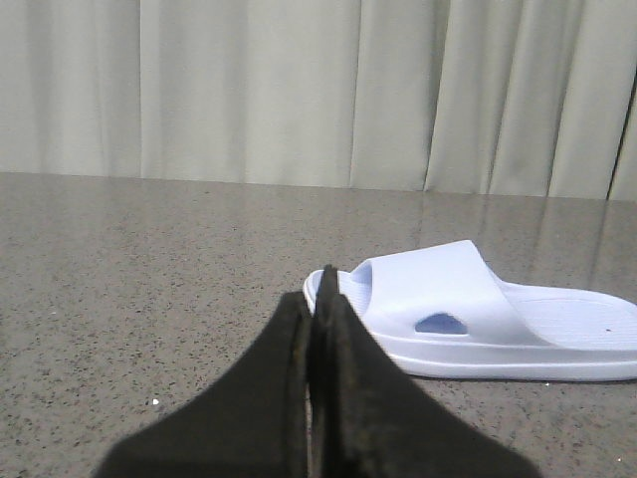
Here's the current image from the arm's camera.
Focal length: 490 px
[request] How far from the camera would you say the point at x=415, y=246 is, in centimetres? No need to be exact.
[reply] 52 cm.
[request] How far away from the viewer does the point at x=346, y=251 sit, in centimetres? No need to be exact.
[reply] 49 cm.
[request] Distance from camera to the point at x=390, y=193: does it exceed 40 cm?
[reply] Yep.
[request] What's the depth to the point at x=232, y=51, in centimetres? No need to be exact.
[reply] 68 cm.
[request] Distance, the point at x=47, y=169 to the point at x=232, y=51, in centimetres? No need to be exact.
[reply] 33 cm.
